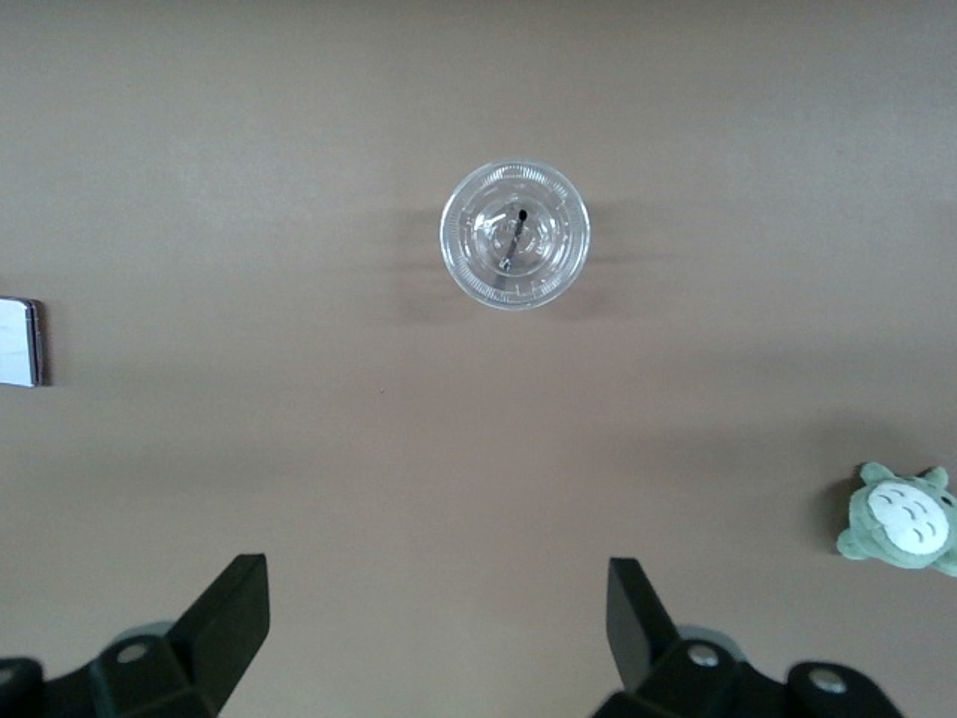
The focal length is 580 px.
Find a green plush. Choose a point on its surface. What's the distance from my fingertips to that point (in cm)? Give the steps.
Where the fingertips would meet: at (444, 572), depth ≈ 16.4 cm
Green plush: at (902, 515), depth ≈ 48.8 cm
Forward = object depth - fingertip depth = 48.8 - 16.4 = 32.4 cm
Right of the fingertips ≈ 36.9 cm
Down from the fingertips ≈ 7.1 cm
Straight-line distance = sqrt(forward^2 + right^2 + down^2) = sqrt(32.4^2 + 36.9^2 + 7.1^2) = 49.6 cm
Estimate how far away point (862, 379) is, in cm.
52.5
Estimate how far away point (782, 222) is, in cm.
50.3
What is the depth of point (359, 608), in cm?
60.5
